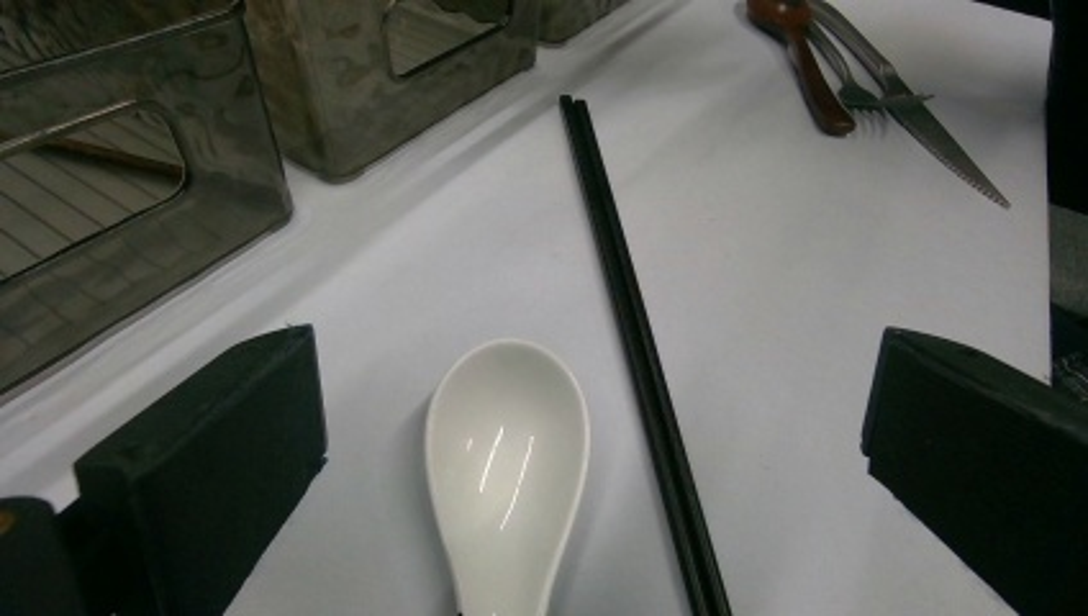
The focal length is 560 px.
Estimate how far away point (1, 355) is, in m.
0.146
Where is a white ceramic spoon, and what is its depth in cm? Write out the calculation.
Position in the image: (509, 419)
Opposite edges: (429, 478), (583, 478)
Size in the image = 583 - 429 = 154 px
Actual size ≈ 3.8 cm
Distance from the camera = focal length × actual size / size in the image = 560 × 3.8 / 154 = 13.8 cm
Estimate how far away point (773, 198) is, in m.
0.249
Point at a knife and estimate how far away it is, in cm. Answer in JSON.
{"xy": [917, 116], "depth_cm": 30.7}
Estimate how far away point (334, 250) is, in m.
0.202
